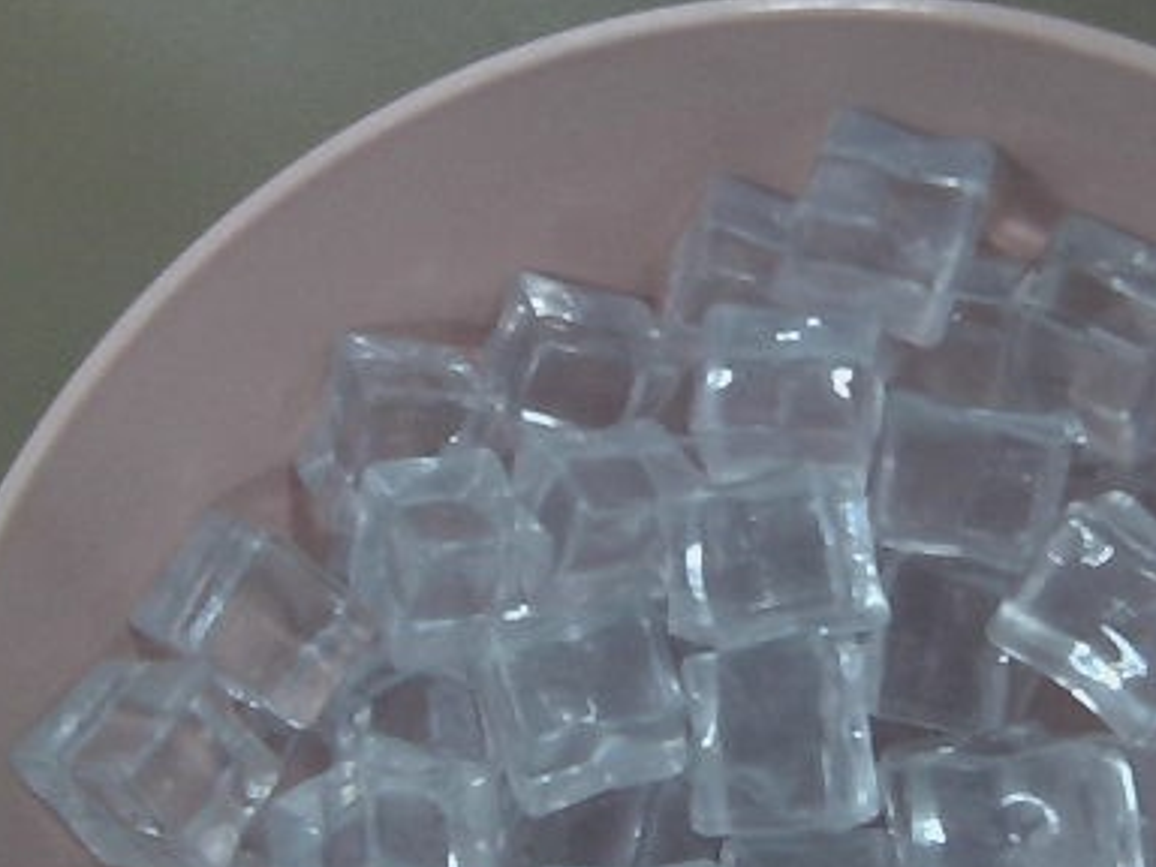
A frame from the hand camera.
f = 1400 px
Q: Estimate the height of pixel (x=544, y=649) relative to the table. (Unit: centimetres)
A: Around 7.2 cm.
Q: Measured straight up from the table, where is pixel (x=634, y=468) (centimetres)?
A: Around 7.0 cm.
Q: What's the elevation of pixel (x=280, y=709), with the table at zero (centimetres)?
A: Around 7.4 cm.
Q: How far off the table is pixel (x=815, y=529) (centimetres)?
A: Around 7.1 cm.
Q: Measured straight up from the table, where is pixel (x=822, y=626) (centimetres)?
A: Around 7.0 cm.
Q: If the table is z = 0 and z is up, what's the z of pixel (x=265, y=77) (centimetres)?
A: Around 0.0 cm.
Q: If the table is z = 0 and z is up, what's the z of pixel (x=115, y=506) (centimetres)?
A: Around 9.2 cm.
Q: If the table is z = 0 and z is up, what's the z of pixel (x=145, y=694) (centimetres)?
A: Around 8.2 cm.
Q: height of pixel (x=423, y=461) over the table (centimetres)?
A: Around 7.5 cm.
